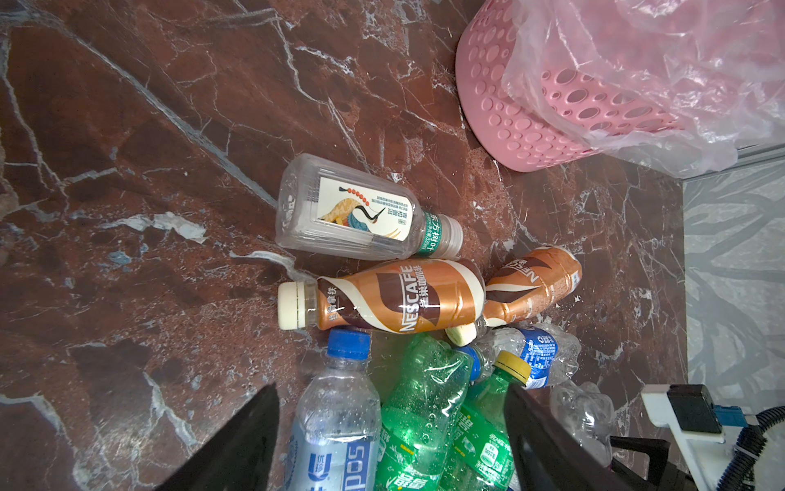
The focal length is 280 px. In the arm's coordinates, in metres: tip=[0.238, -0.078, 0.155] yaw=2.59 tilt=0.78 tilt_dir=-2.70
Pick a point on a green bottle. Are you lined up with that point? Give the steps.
Green bottle: pixel (421, 408)
Going straight down, the gripper lands at: (300, 340)
Gap right in the picture ≈ 0.079 m
Gap up in the picture ≈ -0.045 m
Picture right, in the arm's axes = (cos(yaw), sin(yaw)) = (cos(2.59), sin(2.59)) = (-0.852, 0.524)
Picture up, in the arm's axes = (-sin(yaw), cos(yaw)) = (-0.524, -0.852)
Move = gap right × picture right + gap up × picture up = 0.079 × (-0.852, 0.524) + (-0.045) × (-0.524, -0.852) = (-0.044, 0.080) m
New position = tip + move = (0.238, -0.078) + (-0.044, 0.080) = (0.194, 0.002) m
Length of the move = √((-0.044)² + 0.080²) = 0.091 m
Lined up (within 0.02 m)? 0.091 ≥ 0.02, so no
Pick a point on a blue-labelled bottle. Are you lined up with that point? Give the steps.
Blue-labelled bottle: pixel (333, 444)
Going straight down, the gripper lands at: (300, 340)
Gap right in the picture ≈ 0.013 m
Gap up in the picture ≈ -0.053 m
Picture right, in the arm's axes = (cos(yaw), sin(yaw)) = (cos(2.59), sin(2.59)) = (-0.852, 0.524)
Picture up, in the arm's axes = (-sin(yaw), cos(yaw)) = (-0.524, -0.852)
Move = gap right × picture right + gap up × picture up = 0.013 × (-0.852, 0.524) + (-0.053) × (-0.524, -0.852) = (0.017, 0.052) m
New position = tip + move = (0.238, -0.078) + (0.017, 0.052) = (0.255, -0.026) m
Length of the move = √(0.017² + 0.052²) = 0.055 m
Lined up (within 0.02 m)? 0.055 ≥ 0.02, so no
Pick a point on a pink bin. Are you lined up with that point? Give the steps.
Pink bin: pixel (527, 145)
Going straight down, the gripper lands at: (300, 340)
Gap right in the picture ≈ 0.224 m
Gap up in the picture ≈ 0.186 m
Picture right, in the arm's axes = (cos(yaw), sin(yaw)) = (cos(2.59), sin(2.59)) = (-0.852, 0.524)
Picture up, in the arm's axes = (-sin(yaw), cos(yaw)) = (-0.524, -0.852)
Move = gap right × picture right + gap up × picture up = 0.224 × (-0.852, 0.524) + 0.186 × (-0.524, -0.852) = (-0.288, -0.041) m
New position = tip + move = (0.238, -0.078) + (-0.288, -0.041) = (-0.050, -0.119) m
Length of the move = √((-0.288)² + (-0.041)²) = 0.291 m
Lined up (within 0.02 m)? 0.291 ≥ 0.02, so no
